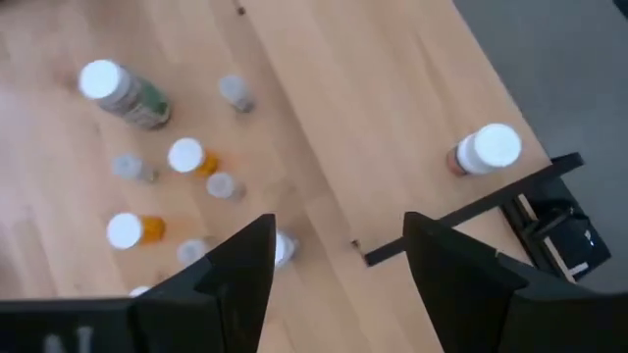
Query: Camera-wise, the spot at pixel (116, 120) or the spot at pixel (431, 287), which is closer?
Result: Looks like the spot at pixel (431, 287).
Query: Camera-wise, the spot at pixel (269, 68) or the spot at pixel (523, 207), which is closer?
Result: Looks like the spot at pixel (523, 207).
Query: Camera-wise, the spot at pixel (460, 64) or the spot at pixel (120, 188), which is closer?
Result: Looks like the spot at pixel (460, 64).
Query: From where this photo was taken, how far away is the spot at pixel (59, 99)? Roughly is fine.
Result: Its depth is about 497 millimetres.
Query: The spot at pixel (116, 120) is how far from the spot at pixel (59, 99)? Roughly is fine.
Result: I'd say 105 millimetres.
